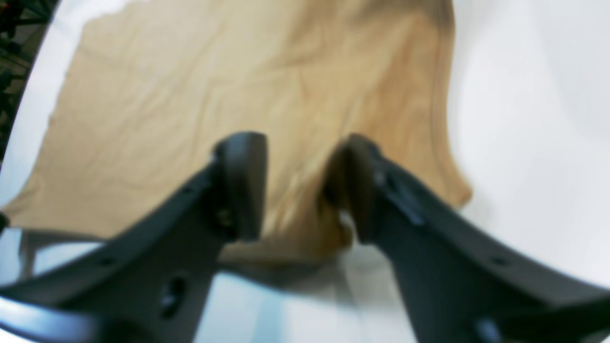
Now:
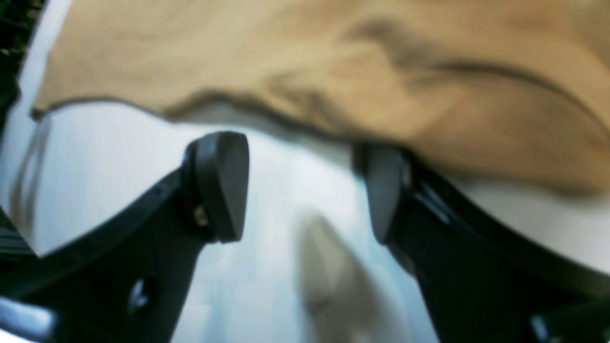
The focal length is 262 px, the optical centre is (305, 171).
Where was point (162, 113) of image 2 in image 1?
hidden
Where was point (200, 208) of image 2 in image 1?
on the gripper
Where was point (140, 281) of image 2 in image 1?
on the gripper
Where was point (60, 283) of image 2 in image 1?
on the gripper
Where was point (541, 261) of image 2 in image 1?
on the gripper
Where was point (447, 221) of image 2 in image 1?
on the gripper
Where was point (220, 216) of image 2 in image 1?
on the gripper
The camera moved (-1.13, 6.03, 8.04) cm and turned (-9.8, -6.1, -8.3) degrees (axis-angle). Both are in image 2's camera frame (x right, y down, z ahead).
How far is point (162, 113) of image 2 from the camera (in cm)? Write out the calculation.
Match in image 1: hidden, so can't triangulate
Estimated depth ≈ 20.9 cm
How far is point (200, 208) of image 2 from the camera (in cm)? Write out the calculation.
Match in image 1: it moves with the camera, so can't triangulate
Estimated depth ≈ 8.2 cm
